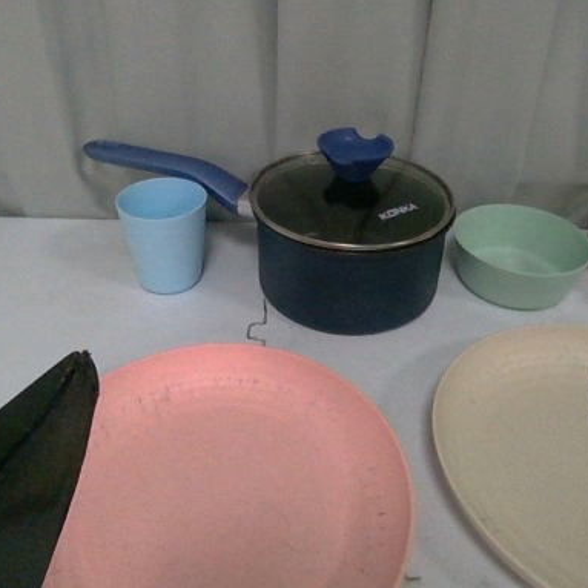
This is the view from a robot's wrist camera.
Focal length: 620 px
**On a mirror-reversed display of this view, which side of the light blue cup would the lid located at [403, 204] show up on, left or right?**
left

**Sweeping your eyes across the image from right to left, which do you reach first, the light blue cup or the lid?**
the lid

